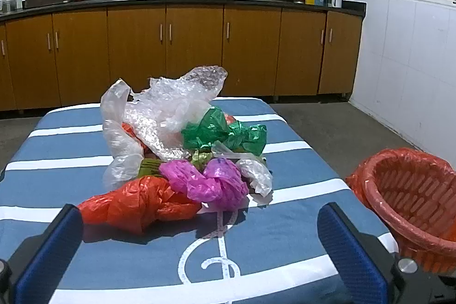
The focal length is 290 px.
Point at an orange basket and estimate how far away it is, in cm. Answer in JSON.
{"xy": [440, 220], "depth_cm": 40.5}
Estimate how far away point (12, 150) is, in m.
1.391
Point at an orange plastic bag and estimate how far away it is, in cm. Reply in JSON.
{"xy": [145, 199], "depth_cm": 28.8}
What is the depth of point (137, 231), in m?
0.289
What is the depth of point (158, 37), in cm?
173.0
